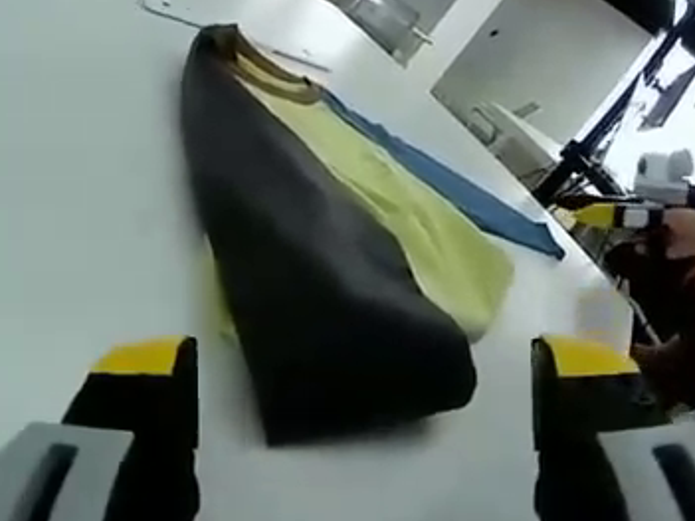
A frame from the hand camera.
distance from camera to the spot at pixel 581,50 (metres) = 3.86
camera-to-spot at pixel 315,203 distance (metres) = 0.22
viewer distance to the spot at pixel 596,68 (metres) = 3.81
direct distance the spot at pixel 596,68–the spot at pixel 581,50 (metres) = 0.29
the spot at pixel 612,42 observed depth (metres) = 3.63
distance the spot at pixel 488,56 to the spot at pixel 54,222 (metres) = 5.32
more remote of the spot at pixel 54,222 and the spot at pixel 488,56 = spot at pixel 488,56
